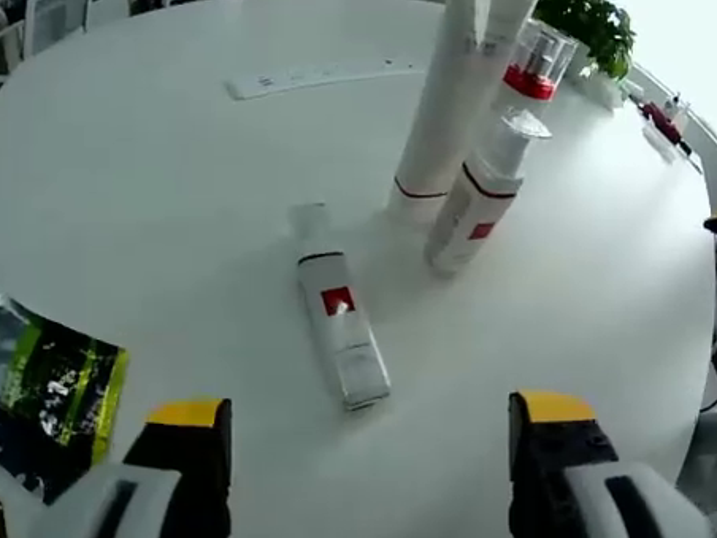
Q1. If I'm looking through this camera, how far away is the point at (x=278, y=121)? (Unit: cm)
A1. 29.7 cm, roughly.

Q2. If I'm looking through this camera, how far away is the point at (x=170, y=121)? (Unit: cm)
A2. Around 27.5 cm.

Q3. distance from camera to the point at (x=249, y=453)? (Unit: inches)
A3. Maybe 5.7 in.

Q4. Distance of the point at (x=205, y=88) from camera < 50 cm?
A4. Yes.

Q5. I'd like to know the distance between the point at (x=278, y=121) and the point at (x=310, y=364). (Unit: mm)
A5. ~234 mm

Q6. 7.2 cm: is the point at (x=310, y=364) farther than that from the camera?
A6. Yes.

